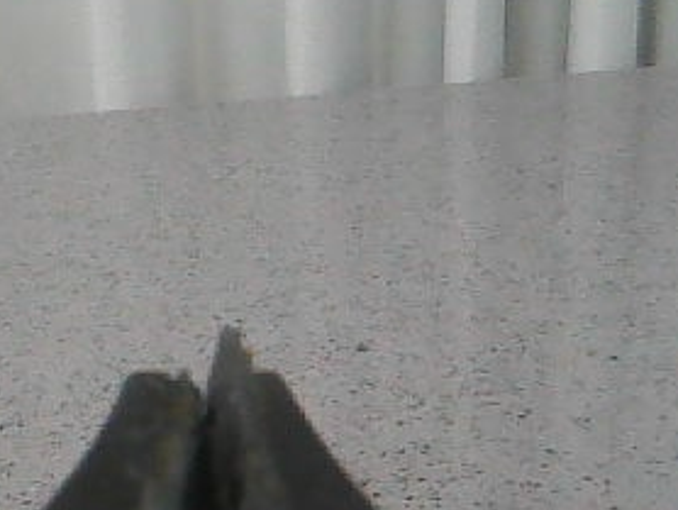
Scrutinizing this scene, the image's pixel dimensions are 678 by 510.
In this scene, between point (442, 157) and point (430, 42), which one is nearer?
point (442, 157)

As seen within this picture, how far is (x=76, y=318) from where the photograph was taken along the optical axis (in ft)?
1.720

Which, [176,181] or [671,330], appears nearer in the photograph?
[671,330]

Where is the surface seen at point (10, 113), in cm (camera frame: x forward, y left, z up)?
(80.0, 22.5, 9.7)

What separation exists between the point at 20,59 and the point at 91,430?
40.7cm

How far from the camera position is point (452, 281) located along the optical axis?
1.806 feet

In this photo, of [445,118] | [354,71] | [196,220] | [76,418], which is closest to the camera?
[76,418]

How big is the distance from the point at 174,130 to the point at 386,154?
14.1 centimetres

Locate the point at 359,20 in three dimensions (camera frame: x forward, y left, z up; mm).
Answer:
(808, -14, 159)

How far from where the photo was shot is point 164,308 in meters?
0.533

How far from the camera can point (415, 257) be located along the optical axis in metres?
0.575

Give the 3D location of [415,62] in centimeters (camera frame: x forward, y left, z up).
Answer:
(83.1, -5.3, 13.3)

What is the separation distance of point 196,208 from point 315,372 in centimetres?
18.1

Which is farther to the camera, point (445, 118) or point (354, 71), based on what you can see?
point (354, 71)

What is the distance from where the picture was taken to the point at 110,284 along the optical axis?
55.6 centimetres

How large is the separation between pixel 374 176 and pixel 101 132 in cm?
19.0

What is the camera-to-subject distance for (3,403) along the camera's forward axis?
1.515ft

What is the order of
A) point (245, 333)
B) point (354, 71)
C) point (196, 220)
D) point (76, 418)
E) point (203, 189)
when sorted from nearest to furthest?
1. point (76, 418)
2. point (245, 333)
3. point (196, 220)
4. point (203, 189)
5. point (354, 71)

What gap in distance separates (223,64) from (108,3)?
9.4 cm

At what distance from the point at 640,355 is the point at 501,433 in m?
0.081

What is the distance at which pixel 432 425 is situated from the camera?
449 mm

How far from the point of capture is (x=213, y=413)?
4.68 inches

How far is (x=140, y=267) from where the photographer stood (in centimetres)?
57.2
